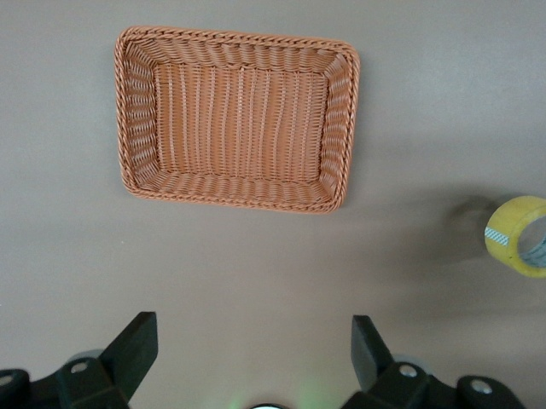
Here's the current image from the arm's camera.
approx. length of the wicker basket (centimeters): 34.5
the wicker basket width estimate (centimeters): 24.5
